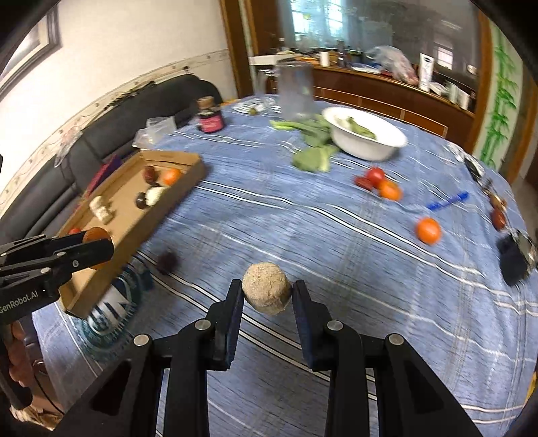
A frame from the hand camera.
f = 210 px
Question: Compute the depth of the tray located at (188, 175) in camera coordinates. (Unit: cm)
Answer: 28 cm.

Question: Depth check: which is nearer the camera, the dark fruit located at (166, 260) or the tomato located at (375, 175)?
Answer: The dark fruit.

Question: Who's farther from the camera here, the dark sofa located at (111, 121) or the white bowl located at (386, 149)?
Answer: The dark sofa.

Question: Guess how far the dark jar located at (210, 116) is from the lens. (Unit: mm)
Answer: 408 mm.

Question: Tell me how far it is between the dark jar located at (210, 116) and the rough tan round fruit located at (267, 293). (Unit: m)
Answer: 0.44 m.

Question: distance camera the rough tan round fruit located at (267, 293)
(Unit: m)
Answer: 0.11 m.

